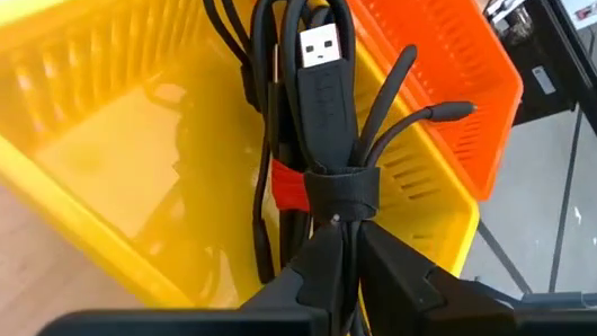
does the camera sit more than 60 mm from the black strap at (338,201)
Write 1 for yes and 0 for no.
1
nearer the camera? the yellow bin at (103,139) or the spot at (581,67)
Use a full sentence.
Comparing how far the yellow bin at (103,139) and the spot at (581,67) are from the camera, the nearer is the yellow bin at (103,139).
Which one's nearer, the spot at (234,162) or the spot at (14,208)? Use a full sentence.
Of the spot at (234,162) and the spot at (14,208), nearest the camera position is the spot at (14,208).
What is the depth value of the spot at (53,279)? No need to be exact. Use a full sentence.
As far as I can tell, the spot at (53,279) is 132 mm from the camera.
